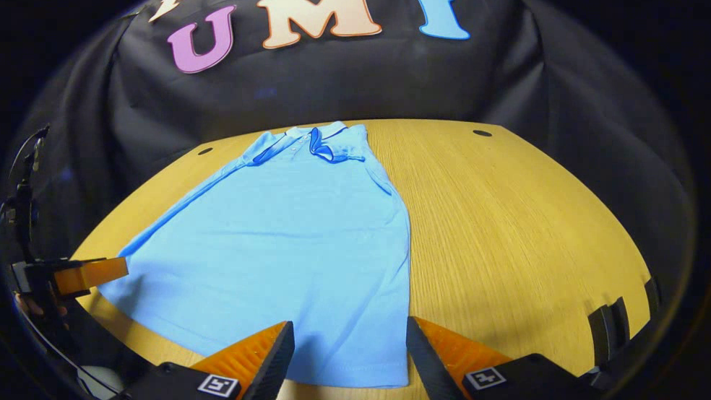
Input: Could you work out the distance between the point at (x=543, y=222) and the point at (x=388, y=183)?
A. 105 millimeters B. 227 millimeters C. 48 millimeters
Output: B. 227 millimeters
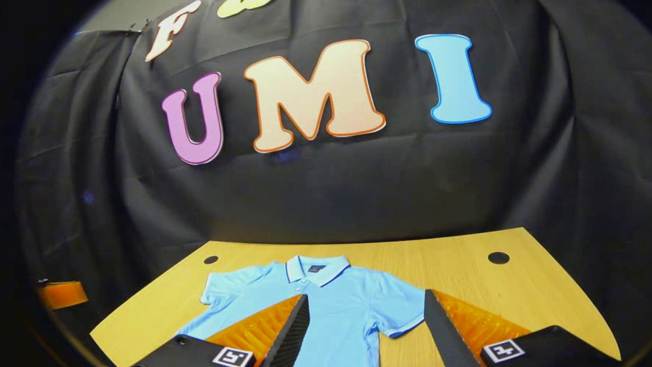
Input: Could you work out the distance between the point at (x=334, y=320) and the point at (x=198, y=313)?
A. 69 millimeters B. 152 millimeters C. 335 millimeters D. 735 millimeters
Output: C. 335 millimeters
